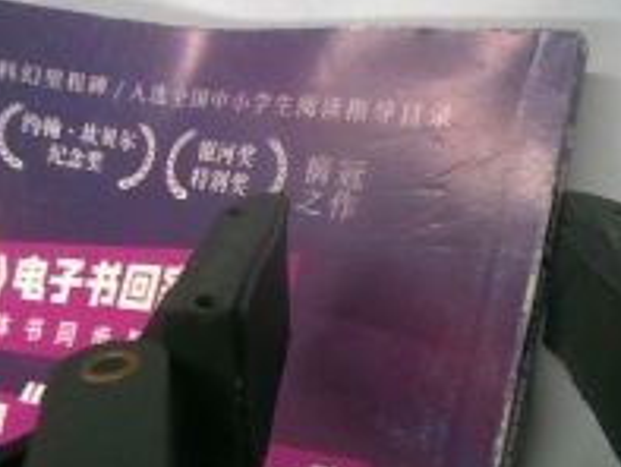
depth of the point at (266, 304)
7.9 centimeters
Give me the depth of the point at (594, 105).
10.9 centimeters
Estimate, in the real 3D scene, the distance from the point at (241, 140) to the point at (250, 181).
0.8 centimeters
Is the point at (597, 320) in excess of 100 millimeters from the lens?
no
